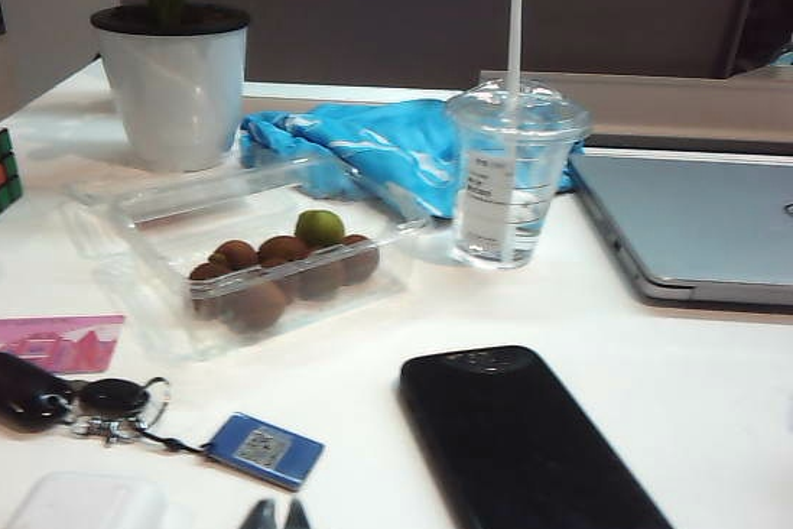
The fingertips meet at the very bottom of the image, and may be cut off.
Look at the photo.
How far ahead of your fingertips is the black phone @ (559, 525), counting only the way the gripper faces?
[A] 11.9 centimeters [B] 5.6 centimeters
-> [A] 11.9 centimeters
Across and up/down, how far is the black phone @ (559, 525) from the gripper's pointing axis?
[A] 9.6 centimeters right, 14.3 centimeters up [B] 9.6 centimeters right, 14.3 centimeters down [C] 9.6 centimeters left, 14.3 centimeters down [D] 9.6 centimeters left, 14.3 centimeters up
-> [B] 9.6 centimeters right, 14.3 centimeters down
